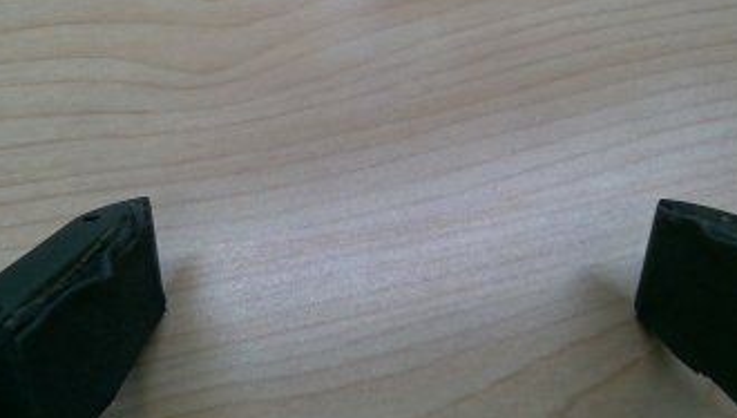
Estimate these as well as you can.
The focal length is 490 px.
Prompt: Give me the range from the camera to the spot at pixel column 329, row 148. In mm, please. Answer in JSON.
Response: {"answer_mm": 110}

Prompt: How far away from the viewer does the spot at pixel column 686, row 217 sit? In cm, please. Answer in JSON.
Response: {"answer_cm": 7.2}

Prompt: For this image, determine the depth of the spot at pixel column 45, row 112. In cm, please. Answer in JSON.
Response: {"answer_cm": 11.2}

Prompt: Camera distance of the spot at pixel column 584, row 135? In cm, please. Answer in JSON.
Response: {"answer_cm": 11.4}

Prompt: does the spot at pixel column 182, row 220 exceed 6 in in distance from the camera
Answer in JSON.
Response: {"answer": false}

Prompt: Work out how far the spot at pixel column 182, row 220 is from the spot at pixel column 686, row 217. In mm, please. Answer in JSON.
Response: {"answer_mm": 91}

